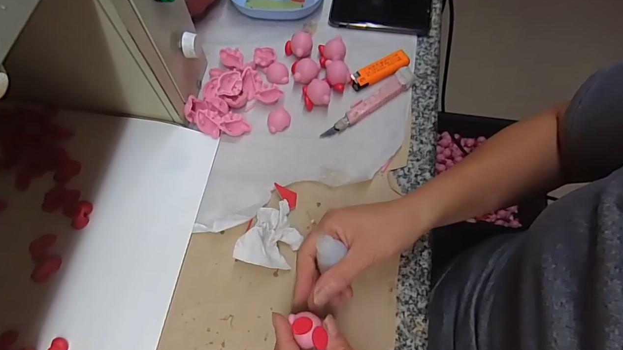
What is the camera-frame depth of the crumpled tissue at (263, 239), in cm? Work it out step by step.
Edge pixels: (283, 199), (283, 269)
Physical size parallel to the image plane ≈ 7.4 cm
Size in pixels = 269 - 199 = 70 px
Focal length ≈ 350 px
Distance from the camera = focal length · physical size / size in pixels = 350 · 7.4 / 70 = 37.0 cm
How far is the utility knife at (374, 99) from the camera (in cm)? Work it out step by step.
Edge pixels: (324, 137), (412, 71)
Physical size parallel to the image plane ≈ 13.6 cm
Size in pixels = √((412 - 324)² + (137 - 71)²) = 110 px
Distance from the camera = focal length · physical size / size in pixels = 350 · 13.6 / 110 = 43.3 cm
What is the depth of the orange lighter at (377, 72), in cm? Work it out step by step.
Edge pixels: (351, 84), (408, 56)
Physical size parallel to the image plane ≈ 8.2 cm
Size in pixels = √((408 - 351)² + (84 - 56)²) = 64 px
Distance from the camera = focal length · physical size / size in pixels = 350 · 8.2 / 64 = 44.8 cm
